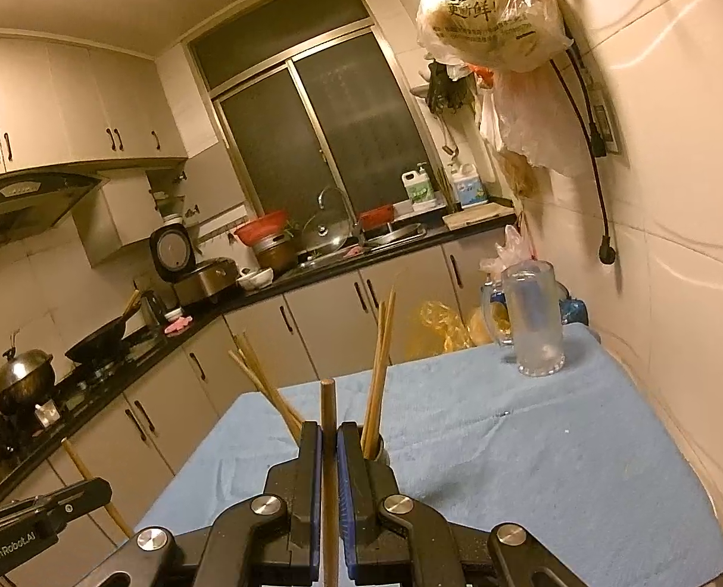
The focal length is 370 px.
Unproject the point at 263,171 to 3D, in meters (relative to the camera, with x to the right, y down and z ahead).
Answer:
(-0.587, -0.768, 2.131)

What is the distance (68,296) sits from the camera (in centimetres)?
135.2

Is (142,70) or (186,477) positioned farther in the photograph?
(142,70)

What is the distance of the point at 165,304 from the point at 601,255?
6.669 feet

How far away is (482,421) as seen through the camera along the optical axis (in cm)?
43.6

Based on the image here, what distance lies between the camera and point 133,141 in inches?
61.39

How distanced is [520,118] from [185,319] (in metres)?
1.563

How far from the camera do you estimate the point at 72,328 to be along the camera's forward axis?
52.28 inches

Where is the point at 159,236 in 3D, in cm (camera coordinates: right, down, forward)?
(-105.4, -33.1, 171.2)

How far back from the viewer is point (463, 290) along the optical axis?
4.975ft

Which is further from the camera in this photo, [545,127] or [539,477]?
[545,127]

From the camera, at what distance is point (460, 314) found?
1.558 m

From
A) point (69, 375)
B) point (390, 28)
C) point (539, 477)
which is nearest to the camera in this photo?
point (539, 477)

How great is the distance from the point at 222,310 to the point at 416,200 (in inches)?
47.01

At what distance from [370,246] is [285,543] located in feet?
5.248

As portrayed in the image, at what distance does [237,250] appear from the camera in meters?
2.187

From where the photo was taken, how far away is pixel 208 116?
6.455ft
